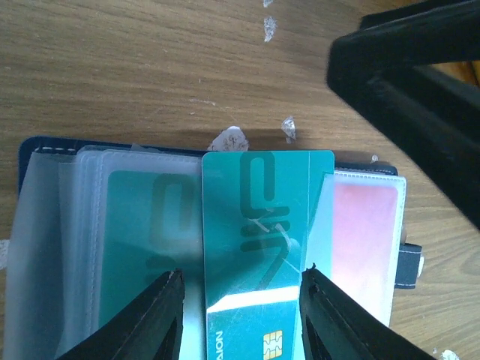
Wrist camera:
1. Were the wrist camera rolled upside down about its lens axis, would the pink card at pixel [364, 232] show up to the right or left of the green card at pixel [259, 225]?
left
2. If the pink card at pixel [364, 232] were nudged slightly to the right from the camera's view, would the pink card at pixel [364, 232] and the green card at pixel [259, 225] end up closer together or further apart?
further apart
